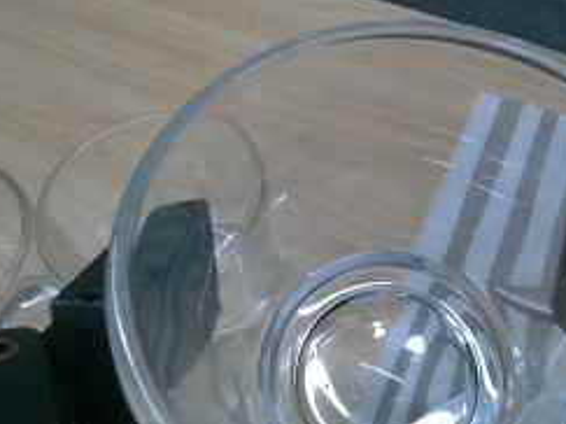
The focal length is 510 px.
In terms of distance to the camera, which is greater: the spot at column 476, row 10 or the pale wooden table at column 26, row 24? The spot at column 476, row 10
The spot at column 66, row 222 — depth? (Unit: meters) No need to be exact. 0.27 meters
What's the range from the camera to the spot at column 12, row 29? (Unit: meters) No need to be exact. 0.36 meters
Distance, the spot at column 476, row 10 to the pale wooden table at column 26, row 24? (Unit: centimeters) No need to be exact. 112 centimeters
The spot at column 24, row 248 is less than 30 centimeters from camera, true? Yes
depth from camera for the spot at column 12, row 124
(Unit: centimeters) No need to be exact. 31 centimeters
